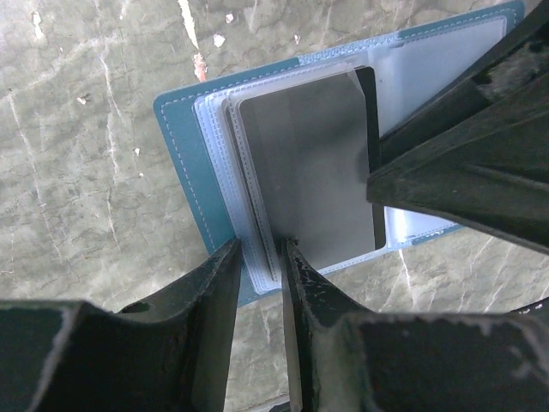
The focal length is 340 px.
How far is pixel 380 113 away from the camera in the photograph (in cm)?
14.5

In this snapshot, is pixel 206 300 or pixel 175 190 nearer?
pixel 206 300

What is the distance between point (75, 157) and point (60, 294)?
0.204 ft

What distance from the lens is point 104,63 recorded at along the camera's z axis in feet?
0.387

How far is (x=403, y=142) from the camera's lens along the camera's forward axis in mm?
143

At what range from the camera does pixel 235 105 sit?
0.126 m

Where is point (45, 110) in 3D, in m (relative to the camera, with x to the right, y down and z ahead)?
(-0.081, -0.035, 0.119)

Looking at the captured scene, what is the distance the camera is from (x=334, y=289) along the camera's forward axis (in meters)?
0.087

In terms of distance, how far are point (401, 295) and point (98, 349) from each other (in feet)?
0.629

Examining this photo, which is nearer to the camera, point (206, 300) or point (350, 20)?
point (206, 300)

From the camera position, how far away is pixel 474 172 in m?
0.111

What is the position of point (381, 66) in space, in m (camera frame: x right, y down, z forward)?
(0.045, -0.059, 0.140)

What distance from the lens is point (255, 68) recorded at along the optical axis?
131 millimetres

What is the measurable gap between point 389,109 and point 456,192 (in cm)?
4.9

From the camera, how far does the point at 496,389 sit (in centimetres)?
2.8

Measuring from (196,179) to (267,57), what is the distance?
56 millimetres

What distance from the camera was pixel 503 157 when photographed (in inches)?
4.08

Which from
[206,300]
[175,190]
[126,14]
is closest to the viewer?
[206,300]

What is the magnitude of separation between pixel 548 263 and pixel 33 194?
0.295 metres

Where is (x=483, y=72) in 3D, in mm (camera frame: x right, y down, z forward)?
(74, -48, 118)

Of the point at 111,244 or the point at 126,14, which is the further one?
the point at 111,244

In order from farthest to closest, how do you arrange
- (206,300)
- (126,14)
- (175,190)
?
(175,190) > (126,14) > (206,300)

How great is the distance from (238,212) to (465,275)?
152 millimetres
